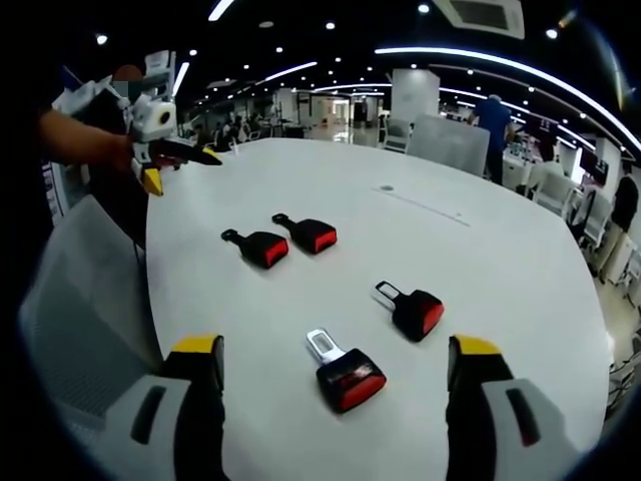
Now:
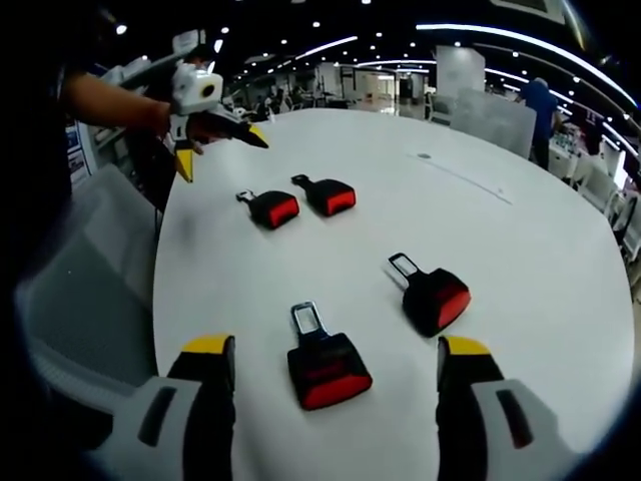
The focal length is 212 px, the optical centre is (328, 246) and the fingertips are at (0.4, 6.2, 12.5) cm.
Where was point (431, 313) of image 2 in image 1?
[417, 323]
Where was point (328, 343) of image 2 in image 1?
[346, 357]
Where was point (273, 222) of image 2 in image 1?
[268, 262]
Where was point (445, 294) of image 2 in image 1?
[425, 308]
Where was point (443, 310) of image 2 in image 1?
[425, 320]
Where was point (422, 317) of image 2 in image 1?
[410, 328]
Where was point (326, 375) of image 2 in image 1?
[354, 381]
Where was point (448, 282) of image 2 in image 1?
[425, 299]
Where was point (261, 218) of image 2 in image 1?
[256, 259]
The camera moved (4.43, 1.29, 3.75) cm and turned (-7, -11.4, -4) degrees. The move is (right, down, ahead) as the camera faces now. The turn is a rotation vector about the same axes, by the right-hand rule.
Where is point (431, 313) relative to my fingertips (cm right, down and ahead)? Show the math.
In image 1: (417, 323)
Lens distortion: large, but it mostly cancels out here
Without the rotation = (417, 323) rotated by (7, 11.4, 4) degrees = (462, 309)
Disparity in x = 462 - 431 = 31 px
Pixels from centre = 462 - 328 = 134 px
Depth = (focal length * move right - pixels from centre * move ahead) / disparity = (212 * 4.43 - 134 * 3.75) / 31 = (939.16 - 502.5) / 31 = 436.66 / 31 = 14.1 cm
Right of the camera ≈ 7.7 cm
Down from the camera ≈ 5.0 cm
Offset = (right, down, depth) - fingertips = (7.7, 5.0, 14.1) - (0.4, 6.2, 12.5) = (7.3, -1.2, 1.6) cm
Between the fingers? no
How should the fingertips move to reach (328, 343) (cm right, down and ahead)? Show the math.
In image 1: (346, 357)
Lens distortion: small
Without the rotation = (346, 357) rotated by (7, 11.4, 4) degrees = (381, 331)
Disparity in x = 381 - 328 = 53 px
Pixels from centre = 381 - 328 = 53 px
Depth = (focal length * move right - pixels from centre * move ahead) / disparity = (212 * 4.43 - 53 * 3.75) / 53 = (939.16 - 198.75) / 53 = 740.41 / 53 = 14.0 cm
Right of the camera ≈ 0.0 cm
Down from the camera ≈ 6.9 cm
Offset = (right, down, depth) - fingertips = (0.0, 6.9, 14.0) - (0.4, 6.2, 12.5) = (-0.4, 0.7, 1.5) cm
Between the fingers? maybe
